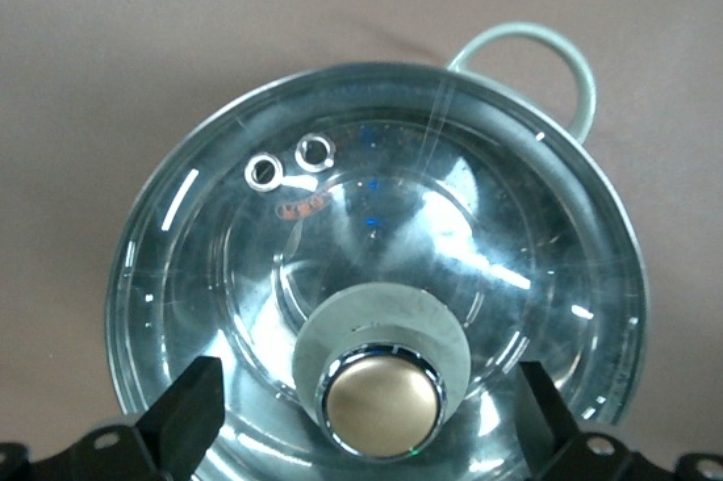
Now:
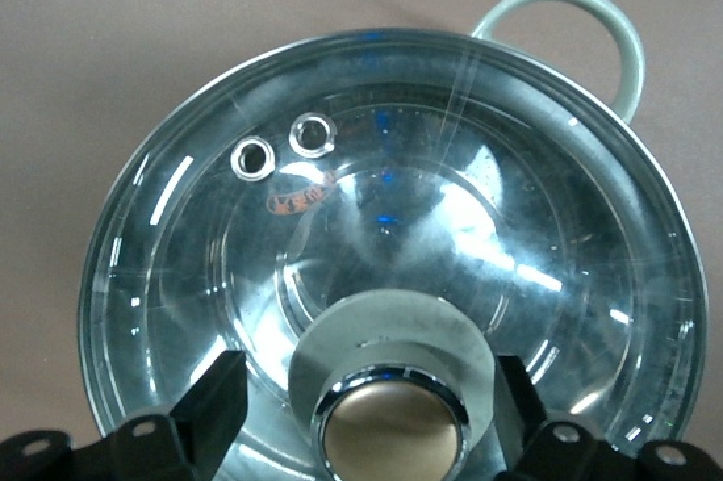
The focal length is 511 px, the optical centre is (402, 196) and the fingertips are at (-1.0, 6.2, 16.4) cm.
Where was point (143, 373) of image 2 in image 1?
[158, 359]
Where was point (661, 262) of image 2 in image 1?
[612, 263]
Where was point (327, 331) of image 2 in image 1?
[327, 318]
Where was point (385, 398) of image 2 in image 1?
[377, 370]
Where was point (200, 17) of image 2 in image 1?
[203, 39]
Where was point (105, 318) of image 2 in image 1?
[126, 311]
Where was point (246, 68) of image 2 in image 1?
[255, 96]
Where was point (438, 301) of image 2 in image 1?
[421, 292]
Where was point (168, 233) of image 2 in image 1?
[183, 236]
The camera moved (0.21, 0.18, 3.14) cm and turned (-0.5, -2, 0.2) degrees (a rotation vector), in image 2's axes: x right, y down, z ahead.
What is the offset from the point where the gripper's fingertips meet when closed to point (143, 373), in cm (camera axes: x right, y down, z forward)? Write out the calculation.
Match in image 1: (158, 359)
Lens distortion: small
With the camera's turn undone = (158, 359) rotated by (0.5, 2, -0.2) degrees = (181, 352)
Parallax in x = 181 - 143 = 38 px
Pixels from centre = 181 - 402 = -221 px
Depth = (focal length * move right - pixels from centre * move ahead) / parallax = (511 * 0.21 - (-221) * 3.14) / 38 = (107.31 - (-693.94)) / 38 = 801.25 / 38 = 21.1 cm
Right of the camera = (x - centre x) * depth / focal length = (143 - 402) * 21.1 / 511 = -10.7 cm
Down from the camera = (y - centre y) * depth / focal length = (373 - 196) * 21.1 / 511 = 7.3 cm
From the fingertips = (right, down, depth) - fingertips = (-10.7, 7.3, 21.1) - (-1.0, 6.2, 16.4) = (-9.7, 1.1, 4.7) cm
Would the fingertips close on that exact spot? no
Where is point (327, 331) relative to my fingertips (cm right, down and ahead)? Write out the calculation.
Match in image 1: (327, 318)
Lens distortion: small
With the camera's turn undone = (327, 318) rotated by (0.5, 2, -0.2) degrees = (346, 313)
Parallax in x = 346 - 327 = 19 px
Pixels from centre = 346 - 402 = -56 px
Depth = (focal length * move right - pixels from centre * move ahead) / parallax = (511 * 0.21 - (-56) * 3.14) / 19 = (107.31 - (-175.84)) / 19 = 283.15 / 19 = 14.9 cm
Right of the camera = (x - centre x) * depth / focal length = (327 - 402) * 14.9 / 511 = -2.2 cm
Down from the camera = (y - centre y) * depth / focal length = (331 - 196) * 14.9 / 511 = 3.9 cm
From the fingertips = (right, down, depth) - fingertips = (-2.2, 3.9, 14.9) - (-1.0, 6.2, 16.4) = (-1.2, -2.3, -1.5) cm
Would the fingertips close on that exact spot? no
